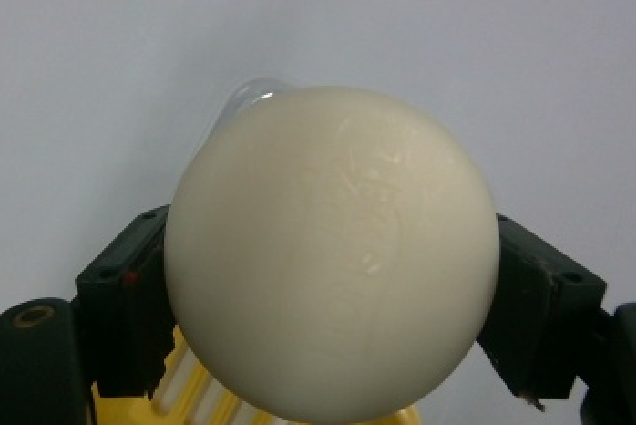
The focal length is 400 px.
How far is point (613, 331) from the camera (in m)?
0.06
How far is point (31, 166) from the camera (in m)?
0.21
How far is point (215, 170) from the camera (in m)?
0.07
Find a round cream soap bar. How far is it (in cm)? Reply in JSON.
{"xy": [332, 245], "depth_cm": 6.8}
